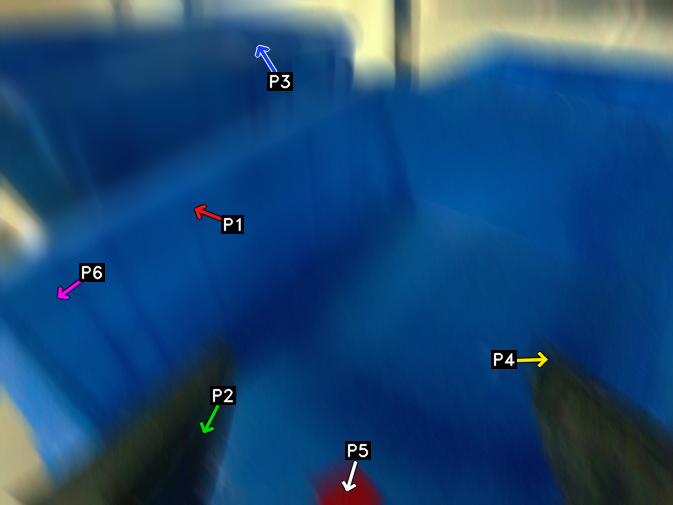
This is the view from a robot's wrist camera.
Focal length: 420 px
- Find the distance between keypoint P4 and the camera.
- The distance from the camera to keypoint P4 is 96 millimeters.
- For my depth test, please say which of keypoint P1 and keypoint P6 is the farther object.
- Checking keypoint P1 against keypoint P6, the farther from the camera turns out to be keypoint P1.
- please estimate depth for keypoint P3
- Keypoint P3 appears at a camera distance of 702 millimeters.
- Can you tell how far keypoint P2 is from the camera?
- Measured from the camera, keypoint P2 is 83 millimeters away.
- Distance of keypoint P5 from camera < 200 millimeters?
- Nope.
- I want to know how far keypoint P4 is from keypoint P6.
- distance from keypoint P4 to keypoint P6 is roughly 274 millimeters
